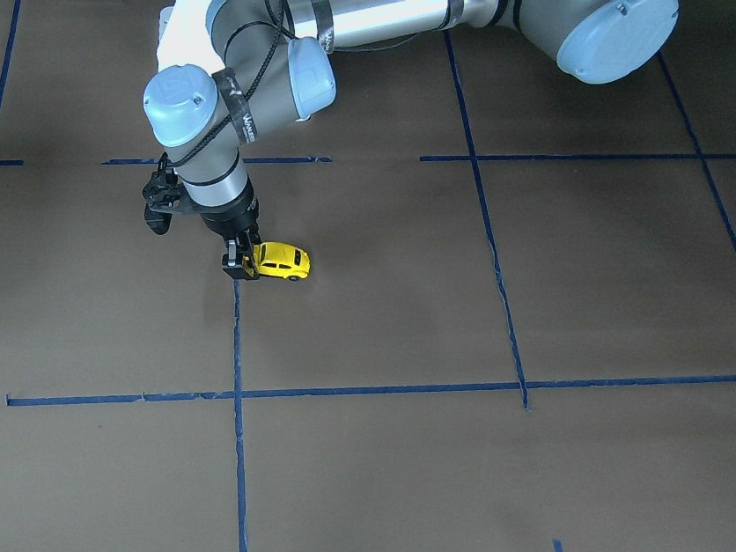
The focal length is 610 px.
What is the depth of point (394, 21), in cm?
74.3
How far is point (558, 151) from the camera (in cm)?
102.9
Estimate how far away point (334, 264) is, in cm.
92.3
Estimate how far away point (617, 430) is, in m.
0.840
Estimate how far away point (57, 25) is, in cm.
110.1
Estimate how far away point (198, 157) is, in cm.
64.5
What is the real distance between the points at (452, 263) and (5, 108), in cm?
77.6
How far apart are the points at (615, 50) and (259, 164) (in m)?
0.520
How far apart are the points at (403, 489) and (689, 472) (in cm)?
38.9
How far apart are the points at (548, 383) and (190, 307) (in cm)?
52.0
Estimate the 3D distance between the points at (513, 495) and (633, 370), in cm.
27.3
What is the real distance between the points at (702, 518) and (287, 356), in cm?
57.9
